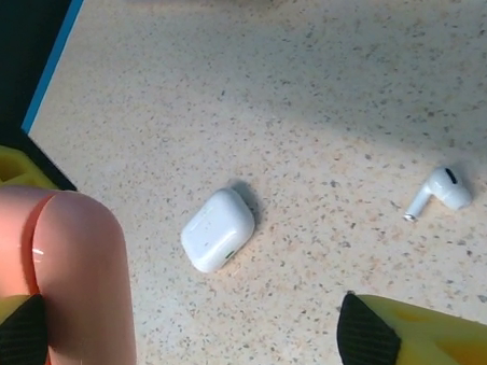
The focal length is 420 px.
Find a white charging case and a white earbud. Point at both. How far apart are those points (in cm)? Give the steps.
White charging case: at (222, 225), depth ≈ 29.2 cm
White earbud: at (442, 184), depth ≈ 20.7 cm
Difference in the image plane ≈ 10.7 cm
Depth difference = 29.2 − 20.7 = 8.5 cm
Straight-line distance = √(difference in the image plane² + depth difference²) = √(10.7² + 8.5²) = 13.7 cm
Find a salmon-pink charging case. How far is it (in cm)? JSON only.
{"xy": [30, 240], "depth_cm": 9.2}
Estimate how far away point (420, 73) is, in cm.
24.4
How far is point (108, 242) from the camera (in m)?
0.092
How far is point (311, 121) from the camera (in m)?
0.289
